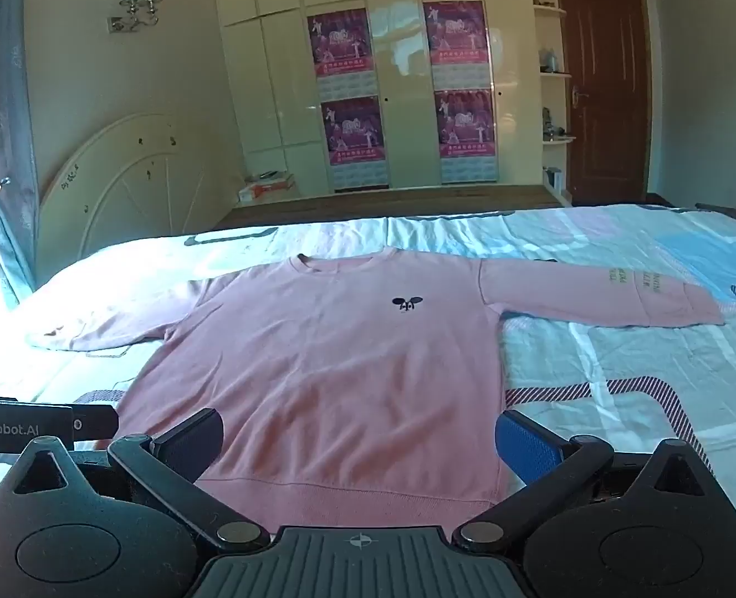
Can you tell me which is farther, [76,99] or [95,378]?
[76,99]

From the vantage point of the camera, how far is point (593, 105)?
2.760m

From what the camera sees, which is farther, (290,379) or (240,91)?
(240,91)

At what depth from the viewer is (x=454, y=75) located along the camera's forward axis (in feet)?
7.921

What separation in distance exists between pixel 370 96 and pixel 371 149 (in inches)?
14.83

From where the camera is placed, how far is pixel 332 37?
233.4cm

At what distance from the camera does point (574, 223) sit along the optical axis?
0.799 m

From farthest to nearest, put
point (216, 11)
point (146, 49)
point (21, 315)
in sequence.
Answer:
1. point (216, 11)
2. point (146, 49)
3. point (21, 315)

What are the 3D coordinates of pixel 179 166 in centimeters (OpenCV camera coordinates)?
(-96.7, -69.2, 190.6)

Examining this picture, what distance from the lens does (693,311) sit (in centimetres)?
48.4

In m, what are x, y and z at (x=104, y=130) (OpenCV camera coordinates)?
(-1.057, -0.691, 1.322)

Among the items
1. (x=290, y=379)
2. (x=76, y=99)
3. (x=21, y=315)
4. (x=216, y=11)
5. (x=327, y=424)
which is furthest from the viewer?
(x=216, y=11)

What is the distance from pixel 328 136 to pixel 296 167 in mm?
329

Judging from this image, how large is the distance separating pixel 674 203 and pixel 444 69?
2.242 meters

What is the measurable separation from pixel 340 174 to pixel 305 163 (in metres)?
0.261

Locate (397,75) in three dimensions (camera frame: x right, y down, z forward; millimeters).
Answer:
(199, -1481, 2447)

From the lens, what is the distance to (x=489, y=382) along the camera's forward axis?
1.476 ft

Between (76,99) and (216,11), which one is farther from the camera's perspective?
(216,11)

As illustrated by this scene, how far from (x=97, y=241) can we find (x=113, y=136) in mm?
462

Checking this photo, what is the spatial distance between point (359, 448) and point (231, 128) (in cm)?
271.6

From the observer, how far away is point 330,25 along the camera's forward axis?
2.288 m

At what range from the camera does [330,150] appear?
2750 millimetres

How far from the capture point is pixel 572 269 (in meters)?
0.639
